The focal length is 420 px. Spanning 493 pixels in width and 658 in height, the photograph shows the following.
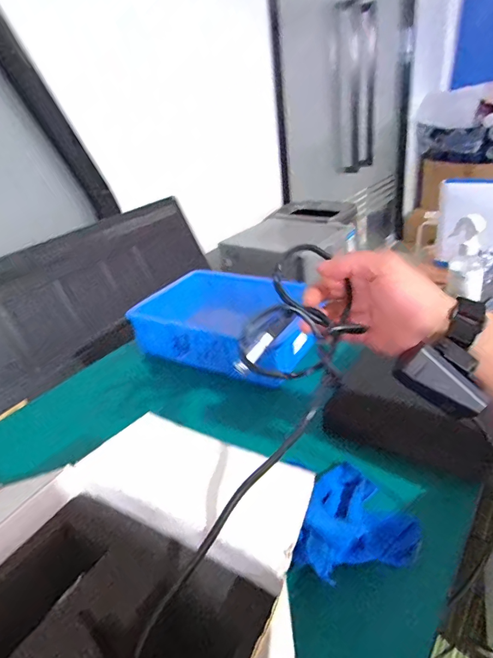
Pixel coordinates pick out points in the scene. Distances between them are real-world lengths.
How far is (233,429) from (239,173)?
1.543m

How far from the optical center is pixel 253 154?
5.878ft

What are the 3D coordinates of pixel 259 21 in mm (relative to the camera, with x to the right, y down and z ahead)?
(46, -1049, 1437)

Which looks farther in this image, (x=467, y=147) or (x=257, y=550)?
(x=467, y=147)

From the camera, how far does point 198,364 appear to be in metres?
0.678

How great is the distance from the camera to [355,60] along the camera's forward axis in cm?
190.9

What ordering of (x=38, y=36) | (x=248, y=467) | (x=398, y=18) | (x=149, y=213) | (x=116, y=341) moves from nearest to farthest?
(x=248, y=467)
(x=116, y=341)
(x=149, y=213)
(x=38, y=36)
(x=398, y=18)

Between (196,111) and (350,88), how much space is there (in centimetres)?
72.4

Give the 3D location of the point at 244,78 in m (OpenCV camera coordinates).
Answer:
(-0.009, -0.962, 1.616)

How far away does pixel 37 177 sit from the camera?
1337 mm

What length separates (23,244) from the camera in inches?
57.62

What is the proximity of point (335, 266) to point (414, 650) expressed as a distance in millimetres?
329

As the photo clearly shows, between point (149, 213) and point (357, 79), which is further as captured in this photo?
point (357, 79)

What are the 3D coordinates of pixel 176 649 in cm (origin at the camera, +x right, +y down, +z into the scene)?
(-4.3, 19.7, 25.9)

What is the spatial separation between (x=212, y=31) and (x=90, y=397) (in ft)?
4.945

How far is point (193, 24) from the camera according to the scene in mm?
1582

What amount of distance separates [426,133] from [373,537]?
7.646 ft

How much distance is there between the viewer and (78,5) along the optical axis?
1591 millimetres

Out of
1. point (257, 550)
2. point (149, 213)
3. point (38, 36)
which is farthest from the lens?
point (38, 36)

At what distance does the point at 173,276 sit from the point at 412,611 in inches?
39.71

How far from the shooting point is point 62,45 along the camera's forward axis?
170.6 centimetres

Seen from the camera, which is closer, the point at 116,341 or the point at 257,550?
the point at 257,550

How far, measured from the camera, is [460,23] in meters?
2.138
